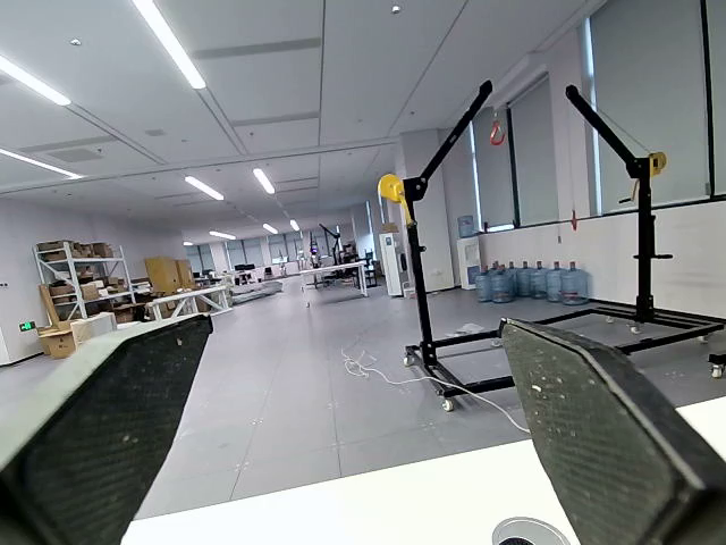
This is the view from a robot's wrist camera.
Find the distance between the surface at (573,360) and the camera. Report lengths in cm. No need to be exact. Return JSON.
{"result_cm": 6}

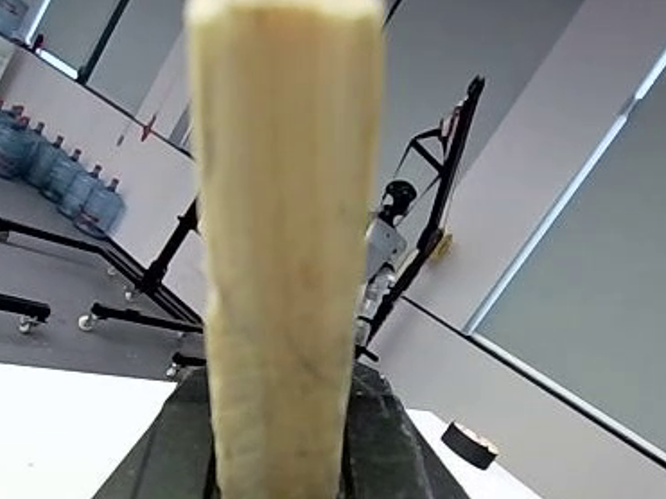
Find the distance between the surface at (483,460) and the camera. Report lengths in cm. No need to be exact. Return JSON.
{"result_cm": 111}

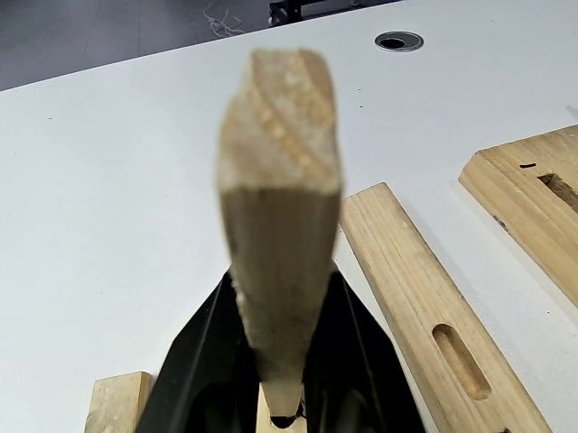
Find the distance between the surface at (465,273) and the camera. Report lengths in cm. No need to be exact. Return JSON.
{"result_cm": 17}

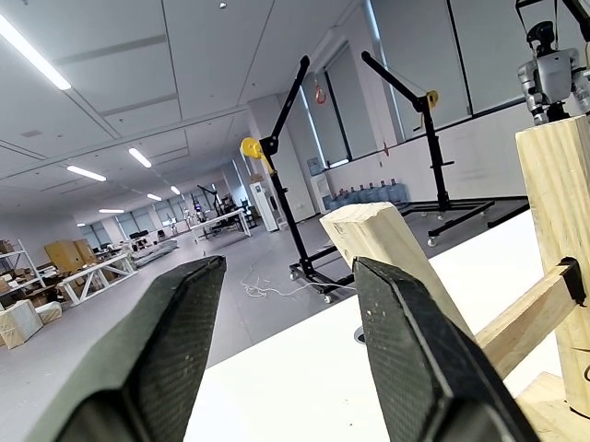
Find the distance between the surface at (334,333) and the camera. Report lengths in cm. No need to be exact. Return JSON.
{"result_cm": 44}

